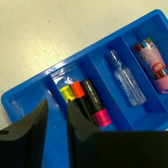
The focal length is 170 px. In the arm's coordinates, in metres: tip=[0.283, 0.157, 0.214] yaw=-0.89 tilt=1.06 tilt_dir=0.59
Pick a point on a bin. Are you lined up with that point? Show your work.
Bin: pixel (24, 103)
Spot straight below the gripper: (45, 108)
Offset right in the image ≈ -0.044 m
Offset up in the image ≈ 0.010 m
Image right, in the arm's axes = (cos(yaw), sin(yaw)) = (cos(-0.89), sin(-0.89)) = (0.629, -0.777)
Image up, in the arm's axes = (-sin(yaw), cos(yaw)) = (0.777, 0.629)
Move = offset right * image right + offset up * image up = -0.044 * (0.629, -0.777) + 0.010 * (0.777, 0.629) = (-0.020, 0.040) m
New position = tip + move = (0.283, 0.157) + (-0.020, 0.040) = (0.263, 0.197) m
Distance to move = sqrt((-0.020)^2 + 0.040^2) = 0.045 m
Lined up (within 0.02 m)? 0.045 >= 0.02, so no
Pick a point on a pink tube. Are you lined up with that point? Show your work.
Pink tube: pixel (156, 66)
Spot straight below the gripper: (45, 108)
Offset right in the image ≈ 0.231 m
Offset up in the image ≈ 0.091 m
Image right, in the arm's axes = (cos(yaw), sin(yaw)) = (cos(-0.89), sin(-0.89)) = (0.629, -0.777)
Image up, in the arm's axes = (-sin(yaw), cos(yaw)) = (0.777, 0.629)
Move = offset right * image right + offset up * image up = 0.231 * (0.629, -0.777) + 0.091 * (0.777, 0.629) = (0.216, -0.122) m
New position = tip + move = (0.283, 0.157) + (0.216, -0.122) = (0.499, 0.035) m
Distance to move = sqrt(0.216^2 + (-0.122)^2) = 0.248 m
Lined up (within 0.02 m)? 0.248 >= 0.02, so no
